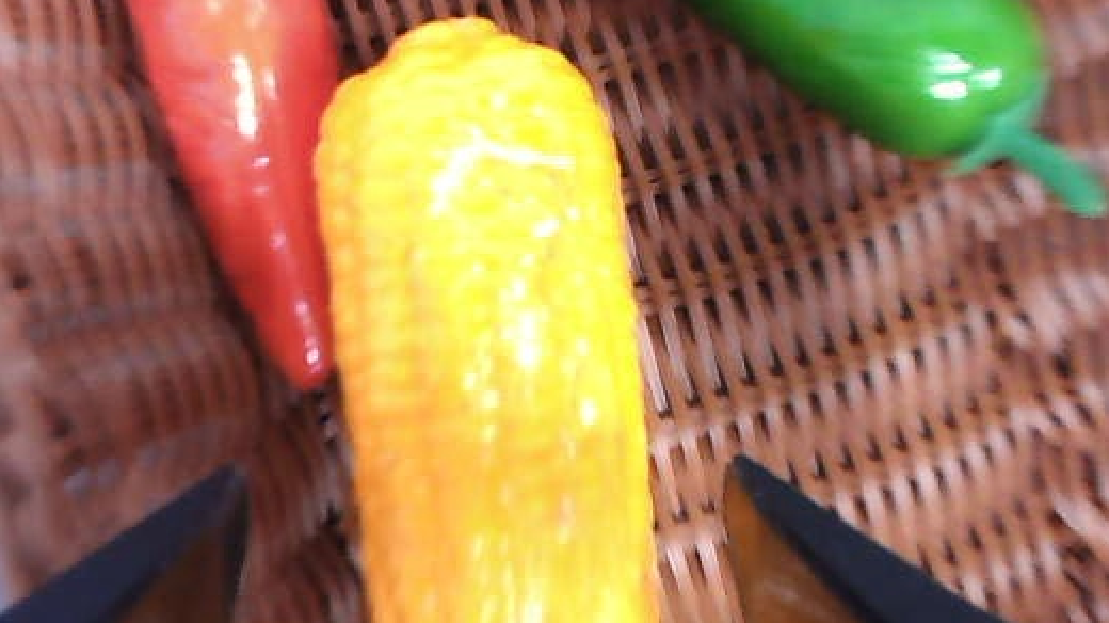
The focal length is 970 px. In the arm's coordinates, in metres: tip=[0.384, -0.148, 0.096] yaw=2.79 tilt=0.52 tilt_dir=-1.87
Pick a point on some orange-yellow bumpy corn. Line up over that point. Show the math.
Orange-yellow bumpy corn: at (465, 156)
Going straight down, the gripper lands at: (499, 480)
Offset right in the image ~ -0.004 m
Offset up in the image ~ 0.044 m
Image right, in the arm's axes = (cos(yaw), sin(yaw)) = (cos(2.79), sin(2.79)) = (-0.939, 0.344)
Image up, in the arm's axes = (-sin(yaw), cos(yaw)) = (-0.344, -0.939)
Move = offset right * image right + offset up * image up = -0.004 * (-0.939, 0.344) + 0.044 * (-0.344, -0.939) = (-0.011, -0.043) m
Target = tip + move = (0.384, -0.148) + (-0.011, -0.043) = (0.373, -0.191) m
Distance to move = sqrt((-0.011)**2 + (-0.043)**2) = 0.044 m
Lined up already (within 0.02 m)? 0.044 >= 0.02, so no
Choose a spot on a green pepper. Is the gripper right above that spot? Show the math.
Green pepper: at (869, 13)
Going straight down, the gripper lands at: (499, 480)
Offset right in the image ~ 0.058 m
Offset up in the image ~ 0.071 m
Image right, in the arm's axes = (cos(yaw), sin(yaw)) = (cos(2.79), sin(2.79)) = (-0.939, 0.344)
Image up, in the arm's axes = (-sin(yaw), cos(yaw)) = (-0.344, -0.939)
Move = offset right * image right + offset up * image up = 0.058 * (-0.939, 0.344) + 0.071 * (-0.344, -0.939) = (-0.079, -0.047) m
Target = tip + move = (0.384, -0.148) + (-0.079, -0.047) = (0.305, -0.195) m
Distance to move = sqrt((-0.079)**2 + (-0.047)**2) = 0.092 m
Lined up (within 0.02 m)? 0.092 >= 0.02, so no
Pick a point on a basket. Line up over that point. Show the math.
Basket: at (926, 344)
Going straight down, the gripper lands at: (499, 480)
Offset right in the image ~ 0.078 m
Offset up in the image ~ 0.021 m
Image right, in the arm's axes = (cos(yaw), sin(yaw)) = (cos(2.79), sin(2.79)) = (-0.939, 0.344)
Image up, in the arm's axes = (-sin(yaw), cos(yaw)) = (-0.344, -0.939)
Move = offset right * image right + offset up * image up = 0.078 * (-0.939, 0.344) + 0.021 * (-0.344, -0.939) = (-0.080, 0.007) m
Target = tip + move = (0.384, -0.148) + (-0.080, 0.007) = (0.304, -0.141) m
Distance to move = sqrt((-0.080)**2 + 0.007**2) = 0.080 m
Lined up already (within 0.02 m)? 0.080 >= 0.02, so no
